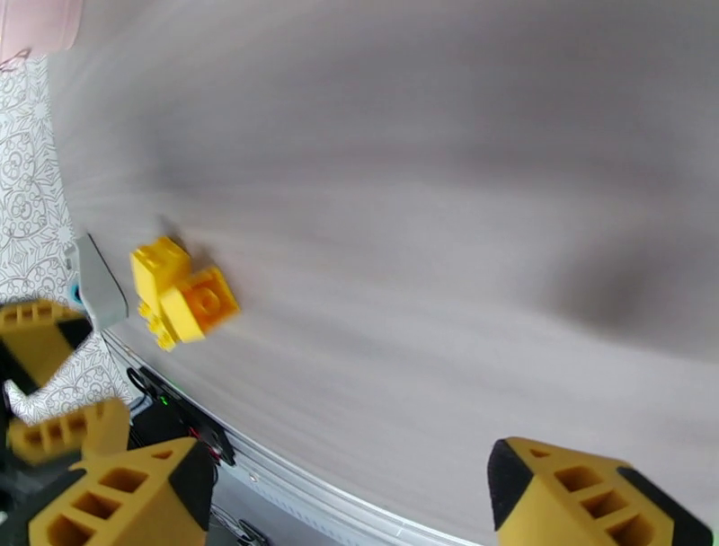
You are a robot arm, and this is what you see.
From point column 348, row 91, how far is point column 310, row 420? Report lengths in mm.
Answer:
197 mm
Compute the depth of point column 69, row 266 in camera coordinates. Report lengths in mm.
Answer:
377 mm
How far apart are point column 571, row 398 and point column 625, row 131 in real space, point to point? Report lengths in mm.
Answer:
99 mm
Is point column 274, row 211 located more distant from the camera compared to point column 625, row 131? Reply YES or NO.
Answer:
YES
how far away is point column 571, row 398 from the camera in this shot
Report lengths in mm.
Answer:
123 mm
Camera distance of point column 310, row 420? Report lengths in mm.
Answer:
235 mm
